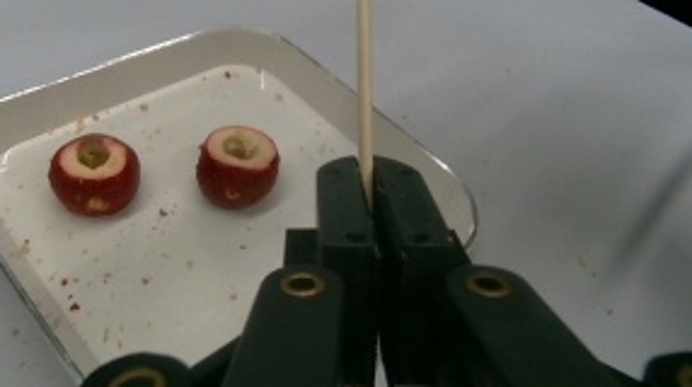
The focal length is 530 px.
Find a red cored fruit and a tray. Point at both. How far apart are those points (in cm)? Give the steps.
Red cored fruit: at (93, 165), depth ≈ 18.0 cm
Tray: at (136, 281), depth ≈ 16.9 cm
Offset across the image ≈ 4.2 cm
Depth offset = 18.0 - 16.9 = 1.1 cm
Total distance = sqrt(offset across the image^2 + depth offset^2) = sqrt(4.2^2 + 1.1^2) = 4.3 cm
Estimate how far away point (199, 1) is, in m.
0.292
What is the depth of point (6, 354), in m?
0.149
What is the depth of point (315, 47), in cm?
28.5
